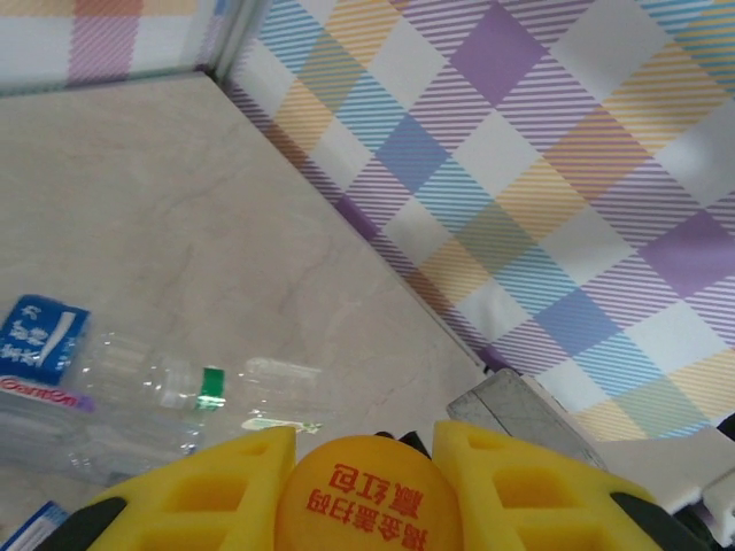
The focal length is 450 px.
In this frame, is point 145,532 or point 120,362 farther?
point 120,362

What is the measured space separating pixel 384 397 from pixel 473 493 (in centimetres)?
49.7

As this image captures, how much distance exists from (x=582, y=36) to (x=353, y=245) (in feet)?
1.269

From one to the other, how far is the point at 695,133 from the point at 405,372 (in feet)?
1.432

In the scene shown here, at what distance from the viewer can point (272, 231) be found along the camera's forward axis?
596 millimetres

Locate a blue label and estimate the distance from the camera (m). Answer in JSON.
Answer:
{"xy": [46, 344], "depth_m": 0.321}

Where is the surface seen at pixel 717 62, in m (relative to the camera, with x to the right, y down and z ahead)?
(0.372, -0.224, 0.467)

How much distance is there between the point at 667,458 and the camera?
0.105 m

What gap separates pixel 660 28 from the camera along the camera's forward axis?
47.6cm

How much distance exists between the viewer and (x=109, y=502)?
61mm

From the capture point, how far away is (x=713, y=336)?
0.588 metres

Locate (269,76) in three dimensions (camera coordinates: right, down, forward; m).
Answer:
(-0.149, -0.327, 0.731)

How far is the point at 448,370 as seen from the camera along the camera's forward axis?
25.05 inches

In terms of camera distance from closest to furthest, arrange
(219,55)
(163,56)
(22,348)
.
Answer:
(22,348) < (163,56) < (219,55)

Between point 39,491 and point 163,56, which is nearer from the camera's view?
point 39,491

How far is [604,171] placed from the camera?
22.11 inches

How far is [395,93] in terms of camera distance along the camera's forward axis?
645mm

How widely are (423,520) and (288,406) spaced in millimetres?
415
